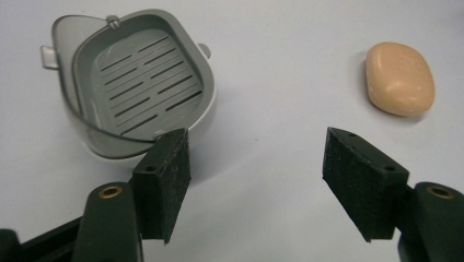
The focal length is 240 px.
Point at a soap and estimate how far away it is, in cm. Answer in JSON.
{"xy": [401, 79], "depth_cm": 20.6}
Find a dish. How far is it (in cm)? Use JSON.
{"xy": [136, 86], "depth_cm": 16.5}
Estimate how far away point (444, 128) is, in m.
0.20
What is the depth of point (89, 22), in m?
0.17
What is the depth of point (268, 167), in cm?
17.1
